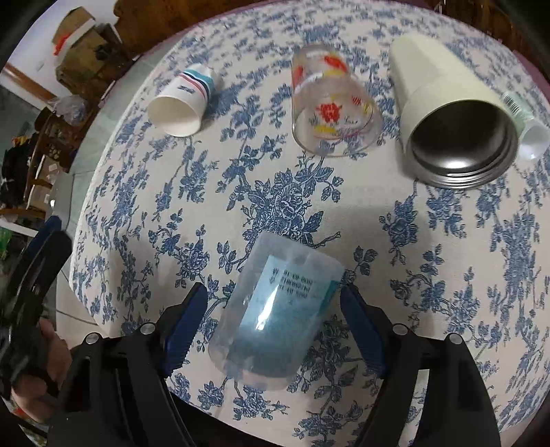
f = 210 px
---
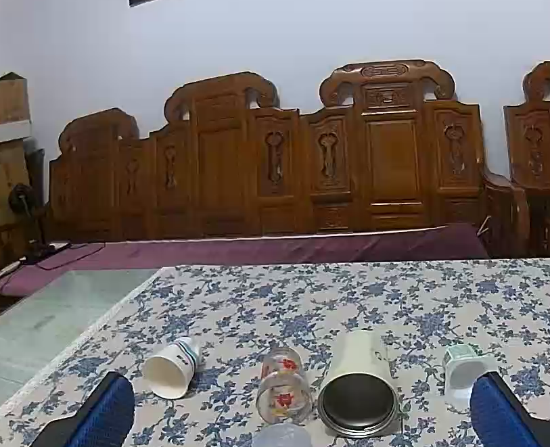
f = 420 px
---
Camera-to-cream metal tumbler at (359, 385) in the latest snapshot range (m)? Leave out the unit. 0.454
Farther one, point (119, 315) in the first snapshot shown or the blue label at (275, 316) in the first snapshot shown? point (119, 315) in the first snapshot shown
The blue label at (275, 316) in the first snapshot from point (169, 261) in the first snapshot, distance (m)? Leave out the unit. 0.142
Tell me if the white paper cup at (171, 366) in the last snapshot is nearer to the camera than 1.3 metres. yep
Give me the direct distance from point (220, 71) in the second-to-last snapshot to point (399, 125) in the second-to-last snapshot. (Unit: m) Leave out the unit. 0.270
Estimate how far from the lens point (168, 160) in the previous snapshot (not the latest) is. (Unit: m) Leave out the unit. 0.226
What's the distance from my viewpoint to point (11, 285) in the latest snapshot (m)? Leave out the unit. 1.465
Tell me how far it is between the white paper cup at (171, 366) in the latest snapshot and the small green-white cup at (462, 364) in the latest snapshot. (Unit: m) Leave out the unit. 0.381
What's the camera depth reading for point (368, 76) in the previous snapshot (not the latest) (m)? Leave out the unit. 0.170
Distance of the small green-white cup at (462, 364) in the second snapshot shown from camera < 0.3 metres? nope
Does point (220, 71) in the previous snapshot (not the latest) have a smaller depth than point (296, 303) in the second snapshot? yep
